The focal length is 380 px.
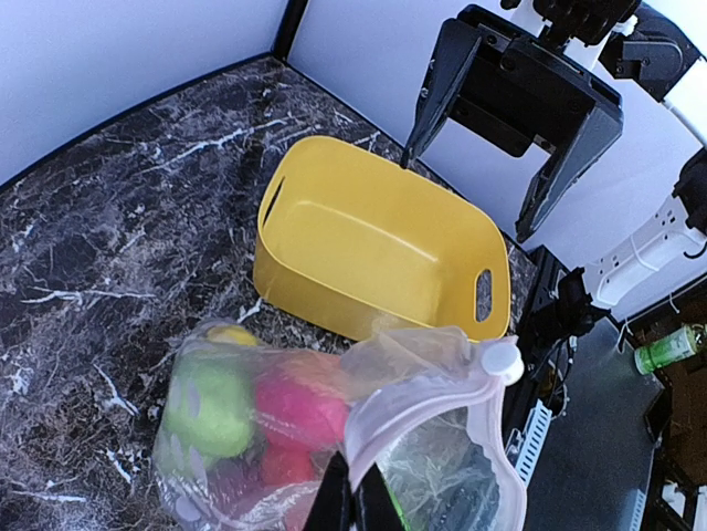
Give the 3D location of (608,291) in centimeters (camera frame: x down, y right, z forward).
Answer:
(3.4, 36.5, 43.6)

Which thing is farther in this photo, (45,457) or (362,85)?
(362,85)

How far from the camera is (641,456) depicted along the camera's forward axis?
0.553m

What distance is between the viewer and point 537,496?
436 mm

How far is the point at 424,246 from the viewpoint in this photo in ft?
1.855

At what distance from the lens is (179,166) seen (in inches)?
19.55

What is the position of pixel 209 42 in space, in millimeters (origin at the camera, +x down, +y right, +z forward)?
(-408, -245, 579)

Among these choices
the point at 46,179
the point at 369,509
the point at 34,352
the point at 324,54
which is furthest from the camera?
the point at 324,54

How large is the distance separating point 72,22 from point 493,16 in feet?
1.610

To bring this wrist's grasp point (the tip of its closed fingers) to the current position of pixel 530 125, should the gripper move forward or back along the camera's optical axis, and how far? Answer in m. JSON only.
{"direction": "forward", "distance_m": 0.095}

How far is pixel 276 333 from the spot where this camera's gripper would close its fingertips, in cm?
35.3

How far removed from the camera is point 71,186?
0.414m

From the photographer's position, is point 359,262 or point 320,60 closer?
point 359,262

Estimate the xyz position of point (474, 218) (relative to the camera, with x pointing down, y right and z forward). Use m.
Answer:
(-0.067, 0.181, 0.504)

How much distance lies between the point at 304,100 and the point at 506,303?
1.679 feet

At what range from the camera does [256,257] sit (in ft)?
1.249

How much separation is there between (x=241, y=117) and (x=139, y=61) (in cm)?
20.0

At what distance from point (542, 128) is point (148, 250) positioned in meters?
0.427

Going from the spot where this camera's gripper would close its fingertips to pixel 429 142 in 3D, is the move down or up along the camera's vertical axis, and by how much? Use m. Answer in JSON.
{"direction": "up", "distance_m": 0.111}

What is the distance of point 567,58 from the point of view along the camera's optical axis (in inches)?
6.10

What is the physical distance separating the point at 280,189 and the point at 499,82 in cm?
32.6

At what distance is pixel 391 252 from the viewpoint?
21.73 inches

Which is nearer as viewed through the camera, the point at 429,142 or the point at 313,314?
the point at 429,142

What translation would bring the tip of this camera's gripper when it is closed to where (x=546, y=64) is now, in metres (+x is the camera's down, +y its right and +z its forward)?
(-0.152, 0.095, 0.055)

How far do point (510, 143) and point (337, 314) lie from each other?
255mm

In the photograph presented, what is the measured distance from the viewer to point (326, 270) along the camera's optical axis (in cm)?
49.8

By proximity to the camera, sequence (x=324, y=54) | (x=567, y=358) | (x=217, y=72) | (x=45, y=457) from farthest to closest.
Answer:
(x=324, y=54) > (x=217, y=72) > (x=567, y=358) > (x=45, y=457)
